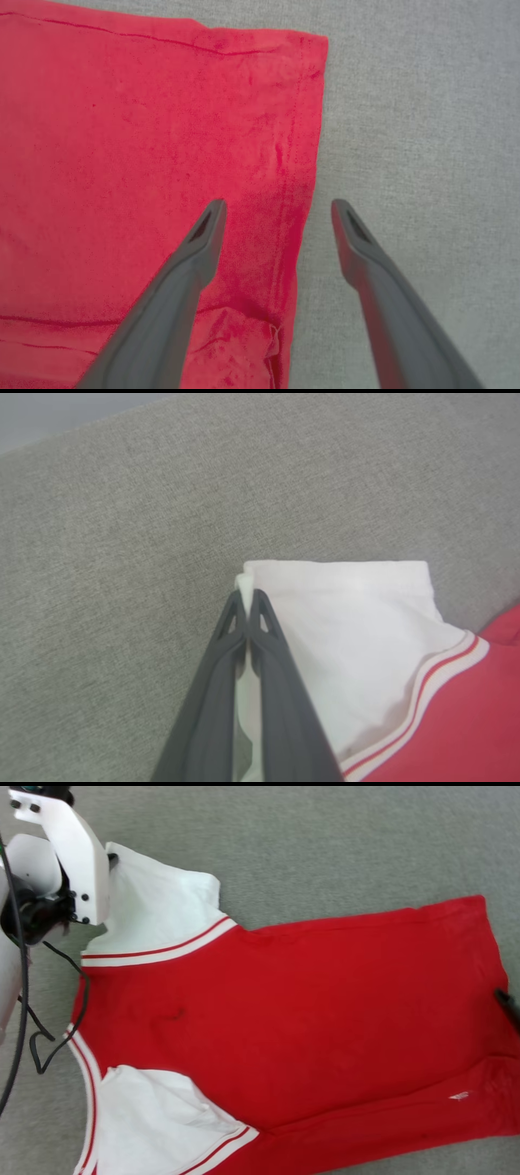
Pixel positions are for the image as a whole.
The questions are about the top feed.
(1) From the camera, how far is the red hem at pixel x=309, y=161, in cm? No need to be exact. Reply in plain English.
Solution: The camera sees the red hem at pixel x=309, y=161 at a depth of 17 cm.
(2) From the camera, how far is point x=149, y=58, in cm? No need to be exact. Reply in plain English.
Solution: The camera sees point x=149, y=58 at a depth of 17 cm.
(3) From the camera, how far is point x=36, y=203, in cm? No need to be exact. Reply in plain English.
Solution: The camera sees point x=36, y=203 at a depth of 16 cm.
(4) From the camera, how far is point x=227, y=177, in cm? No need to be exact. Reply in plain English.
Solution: The camera sees point x=227, y=177 at a depth of 17 cm.
